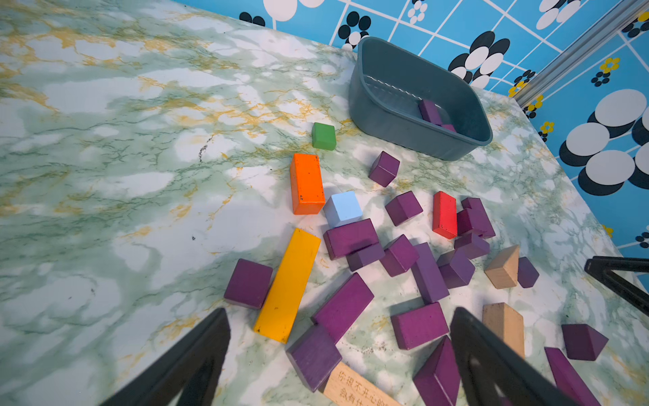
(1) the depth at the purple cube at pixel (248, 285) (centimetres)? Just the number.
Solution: 18.2
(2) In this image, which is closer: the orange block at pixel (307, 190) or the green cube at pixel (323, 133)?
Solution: orange block
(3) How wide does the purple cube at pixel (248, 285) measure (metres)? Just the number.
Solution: 0.031
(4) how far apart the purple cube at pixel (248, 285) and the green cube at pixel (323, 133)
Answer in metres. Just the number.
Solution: 0.200
